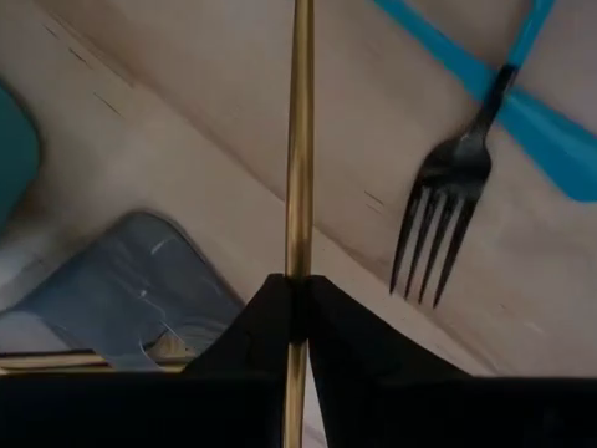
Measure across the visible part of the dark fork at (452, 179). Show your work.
True size ~ 2.4 cm
Edges: (421, 167), (481, 191)
Size in pixels = sqrt((481 - 421)**2 + (191 - 167)**2) = 65 px
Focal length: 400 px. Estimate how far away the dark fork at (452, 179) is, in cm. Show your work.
Depth = focal length * true size / size in pixels = 400 * 2.4 / 65 = 14.8 cm
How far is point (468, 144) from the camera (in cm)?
14.5
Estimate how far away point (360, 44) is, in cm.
13.7
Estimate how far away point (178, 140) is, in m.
0.180
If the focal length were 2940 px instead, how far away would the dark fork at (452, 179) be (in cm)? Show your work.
Depth = focal length * true size / size in pixels = 2940 * 2.4 / 65 = 108.6 cm
